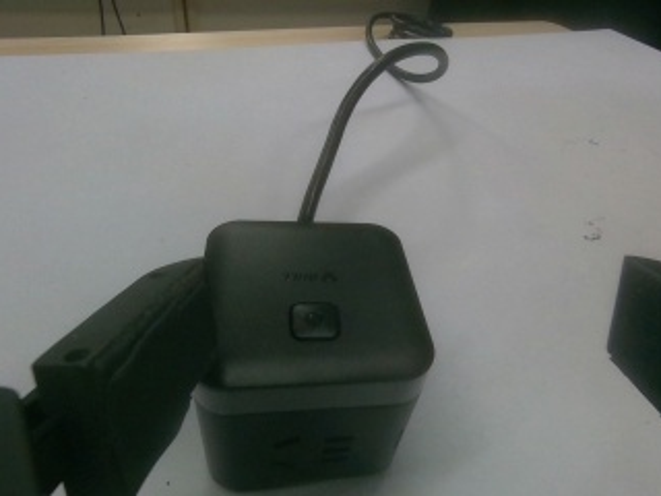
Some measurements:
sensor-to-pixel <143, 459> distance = 65 millimeters
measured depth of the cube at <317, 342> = 113 millimeters
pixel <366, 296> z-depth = 125 millimeters
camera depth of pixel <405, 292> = 128 millimeters
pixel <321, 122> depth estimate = 320 millimeters
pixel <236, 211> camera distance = 244 millimeters
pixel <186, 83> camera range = 347 millimeters
